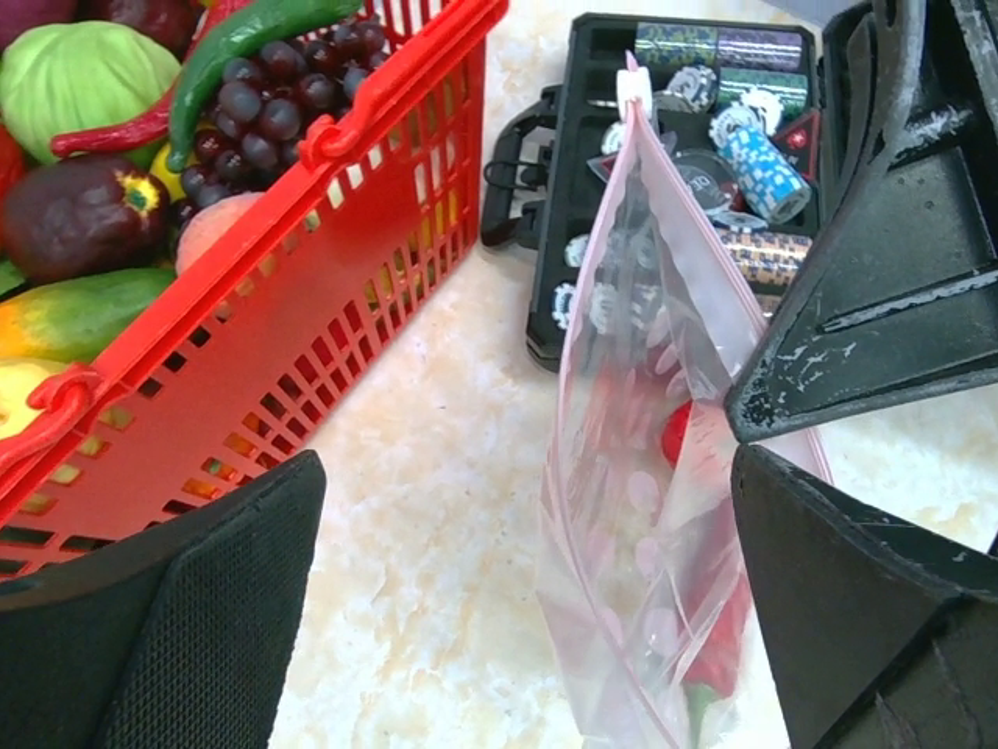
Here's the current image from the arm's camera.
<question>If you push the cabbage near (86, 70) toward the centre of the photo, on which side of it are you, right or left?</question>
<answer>left</answer>
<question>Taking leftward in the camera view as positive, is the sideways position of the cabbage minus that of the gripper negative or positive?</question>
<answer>positive</answer>
